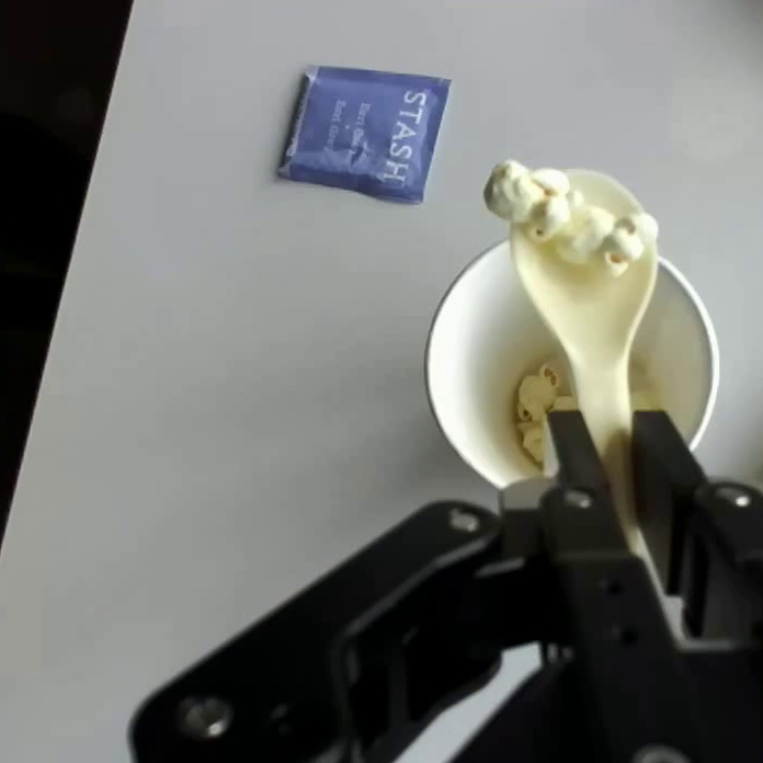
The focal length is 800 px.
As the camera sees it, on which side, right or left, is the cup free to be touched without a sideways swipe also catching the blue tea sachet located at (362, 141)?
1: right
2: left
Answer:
1: right
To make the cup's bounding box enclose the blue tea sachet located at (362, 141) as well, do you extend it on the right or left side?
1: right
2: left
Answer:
2: left
